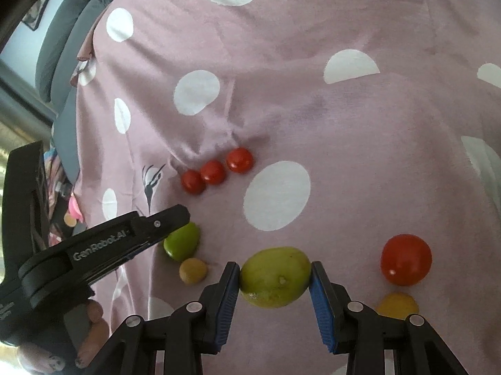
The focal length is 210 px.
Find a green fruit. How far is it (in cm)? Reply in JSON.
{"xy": [274, 277], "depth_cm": 9.8}
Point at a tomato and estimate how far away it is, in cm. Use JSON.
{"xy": [406, 258], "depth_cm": 9.6}
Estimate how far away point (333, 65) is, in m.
0.198
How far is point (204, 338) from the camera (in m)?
0.063
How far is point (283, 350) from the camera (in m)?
0.128
